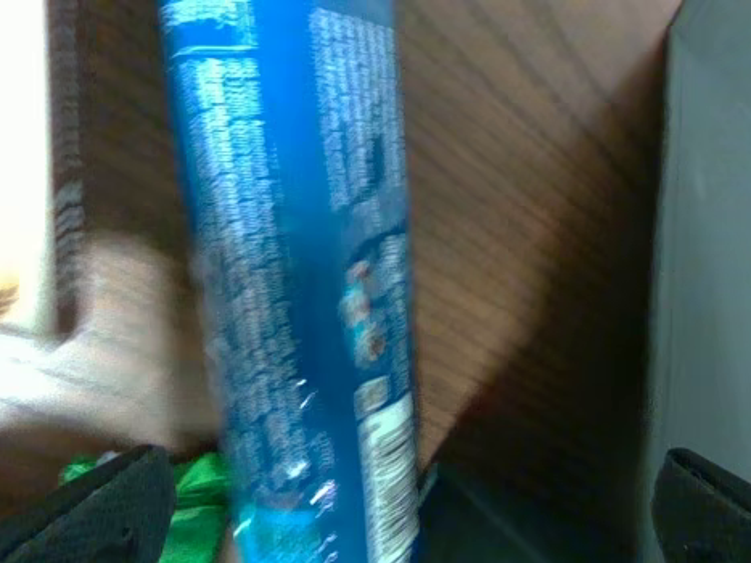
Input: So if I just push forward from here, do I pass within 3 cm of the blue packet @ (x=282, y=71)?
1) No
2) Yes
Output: 1) No
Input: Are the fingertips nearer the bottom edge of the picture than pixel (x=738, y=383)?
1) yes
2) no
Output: 1) yes
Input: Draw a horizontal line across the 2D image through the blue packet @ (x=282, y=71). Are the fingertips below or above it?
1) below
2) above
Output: 1) below
